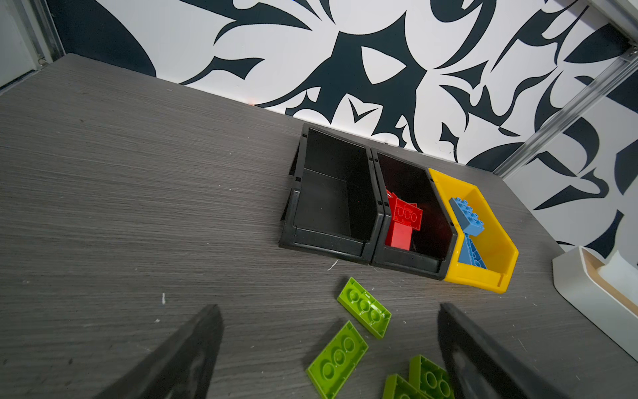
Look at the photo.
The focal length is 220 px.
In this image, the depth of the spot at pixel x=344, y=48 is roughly 47.6cm.
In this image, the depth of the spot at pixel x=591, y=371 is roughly 35.5cm.
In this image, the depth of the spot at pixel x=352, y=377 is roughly 23.0cm.
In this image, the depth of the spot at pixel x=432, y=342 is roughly 28.7cm.
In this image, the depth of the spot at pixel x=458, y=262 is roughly 33.5cm.
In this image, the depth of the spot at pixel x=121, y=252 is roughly 22.5cm.
